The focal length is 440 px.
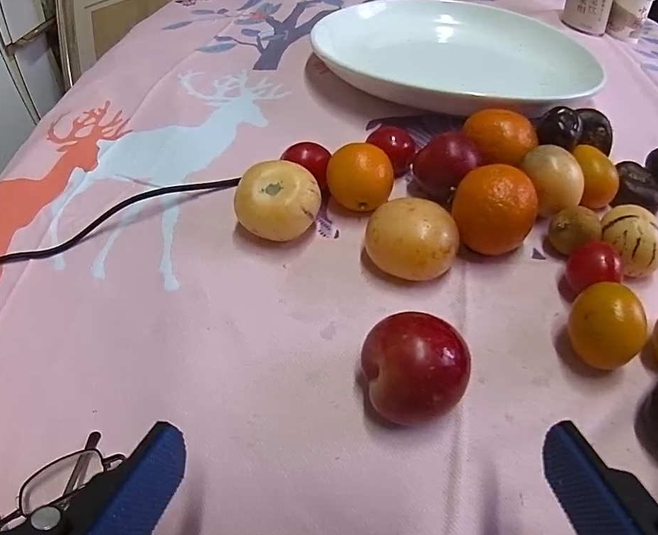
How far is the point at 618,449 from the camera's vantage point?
0.139 m

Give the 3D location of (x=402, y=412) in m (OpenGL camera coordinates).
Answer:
(0.025, -0.049, -0.142)

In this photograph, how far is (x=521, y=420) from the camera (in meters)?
0.154

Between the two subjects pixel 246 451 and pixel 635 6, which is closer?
pixel 246 451

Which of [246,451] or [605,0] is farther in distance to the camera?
[605,0]

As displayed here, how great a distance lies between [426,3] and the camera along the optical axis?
0.409m

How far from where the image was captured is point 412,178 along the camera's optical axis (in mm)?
254

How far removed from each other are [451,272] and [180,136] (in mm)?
215

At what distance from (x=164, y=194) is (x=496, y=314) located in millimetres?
202

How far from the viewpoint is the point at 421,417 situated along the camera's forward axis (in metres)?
0.143

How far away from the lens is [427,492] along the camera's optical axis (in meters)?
0.139

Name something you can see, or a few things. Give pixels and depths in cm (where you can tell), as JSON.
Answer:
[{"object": "red plum", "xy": [416, 366], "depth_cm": 13.9}, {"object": "glasses", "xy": [66, 477]}, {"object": "tabletop", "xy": [243, 349], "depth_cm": 18.5}]

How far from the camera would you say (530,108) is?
255 millimetres

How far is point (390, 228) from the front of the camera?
0.193 meters

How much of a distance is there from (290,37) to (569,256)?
363 millimetres

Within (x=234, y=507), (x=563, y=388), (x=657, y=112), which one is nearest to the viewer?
(x=234, y=507)

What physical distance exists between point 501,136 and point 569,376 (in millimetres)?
137

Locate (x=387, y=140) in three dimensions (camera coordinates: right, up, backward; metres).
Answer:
(0.033, 0.074, -0.245)
